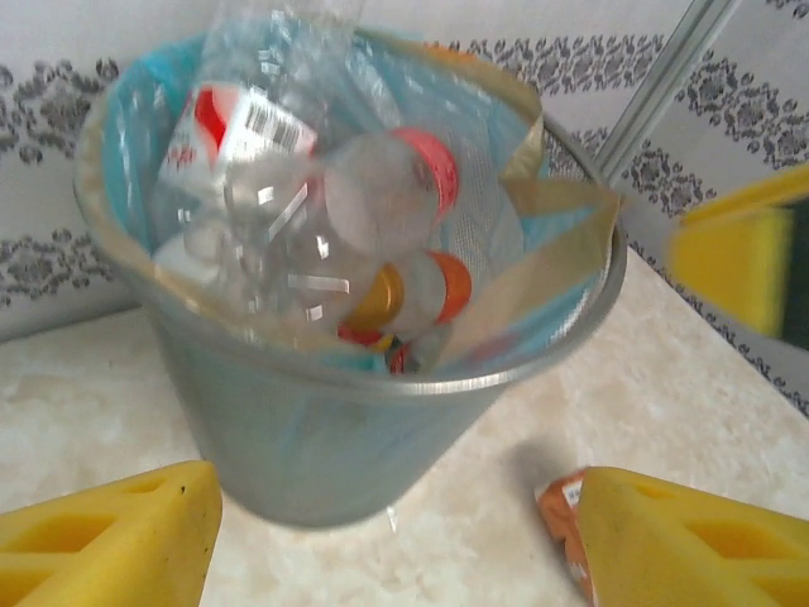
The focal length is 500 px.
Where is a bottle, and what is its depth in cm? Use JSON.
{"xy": [259, 98], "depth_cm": 23.4}
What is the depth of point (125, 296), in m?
0.479
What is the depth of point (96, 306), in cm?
47.0
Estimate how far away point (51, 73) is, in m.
0.313
